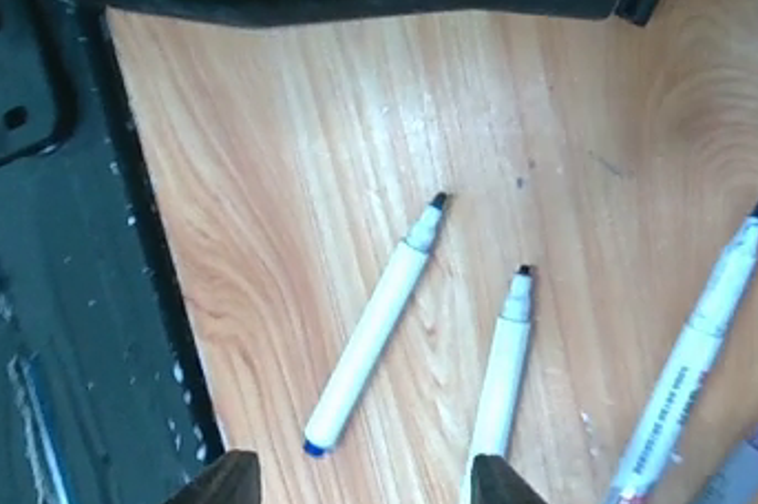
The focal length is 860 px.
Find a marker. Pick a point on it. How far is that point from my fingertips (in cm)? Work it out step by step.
Where the fingertips would meet: pixel (362, 477), depth ≈ 14.9 cm
Marker: pixel (409, 259), depth ≈ 24.4 cm
Ahead = object depth − fingertip depth = 24.4 − 14.9 = 9.5 cm
Right of the fingertips ≈ 0.9 cm
Down from the fingertips ≈ -4.9 cm
Total distance = √(ahead² + right² + down²) = √(9.5² + 0.9² + (-4.9)²) = 10.7 cm
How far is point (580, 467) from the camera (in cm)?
23.7
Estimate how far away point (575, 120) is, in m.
0.220
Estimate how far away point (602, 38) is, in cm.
21.4
